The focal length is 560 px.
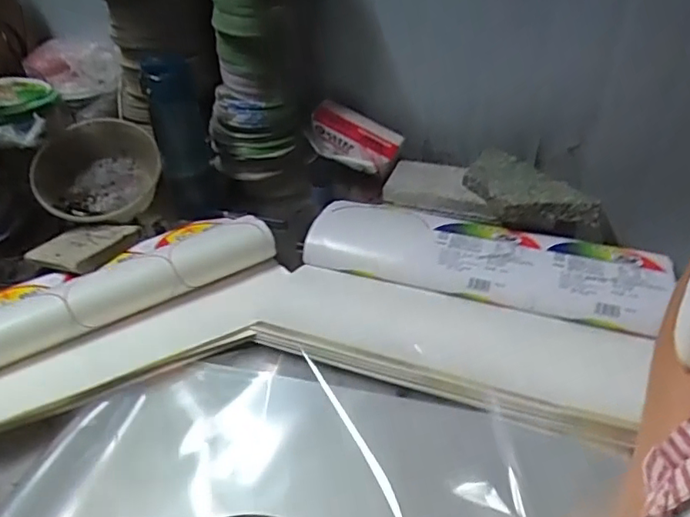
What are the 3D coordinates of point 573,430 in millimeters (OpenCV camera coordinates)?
(236, 178, 584)

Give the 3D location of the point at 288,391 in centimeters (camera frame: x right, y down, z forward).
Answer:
(-6.3, 14.9, 62.7)

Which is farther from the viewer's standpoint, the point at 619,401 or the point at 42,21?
the point at 42,21

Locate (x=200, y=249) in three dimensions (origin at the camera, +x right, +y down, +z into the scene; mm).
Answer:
(-203, -12, 794)

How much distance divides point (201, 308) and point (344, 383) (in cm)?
24.1

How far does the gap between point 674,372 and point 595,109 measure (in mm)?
591

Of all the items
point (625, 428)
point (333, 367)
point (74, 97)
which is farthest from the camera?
point (74, 97)

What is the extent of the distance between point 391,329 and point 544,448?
0.809ft

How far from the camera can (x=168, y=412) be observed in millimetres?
636

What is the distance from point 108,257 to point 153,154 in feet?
0.90

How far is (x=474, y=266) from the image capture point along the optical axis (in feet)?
2.50

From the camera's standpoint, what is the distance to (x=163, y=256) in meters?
0.77

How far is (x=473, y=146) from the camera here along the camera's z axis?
102.3 cm

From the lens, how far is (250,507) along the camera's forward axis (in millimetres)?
564

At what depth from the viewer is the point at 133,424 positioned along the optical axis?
2.024ft

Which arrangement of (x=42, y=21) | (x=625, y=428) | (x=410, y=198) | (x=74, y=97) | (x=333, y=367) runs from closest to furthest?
1. (x=625, y=428)
2. (x=333, y=367)
3. (x=410, y=198)
4. (x=74, y=97)
5. (x=42, y=21)

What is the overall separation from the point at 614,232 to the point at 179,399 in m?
0.76

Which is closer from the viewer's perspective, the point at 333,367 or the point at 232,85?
the point at 333,367

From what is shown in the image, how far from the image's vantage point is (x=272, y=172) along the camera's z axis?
966mm

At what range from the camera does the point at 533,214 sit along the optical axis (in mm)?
800

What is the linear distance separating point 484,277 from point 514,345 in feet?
0.32

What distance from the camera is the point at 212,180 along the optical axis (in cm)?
98.6

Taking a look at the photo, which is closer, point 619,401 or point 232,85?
point 619,401
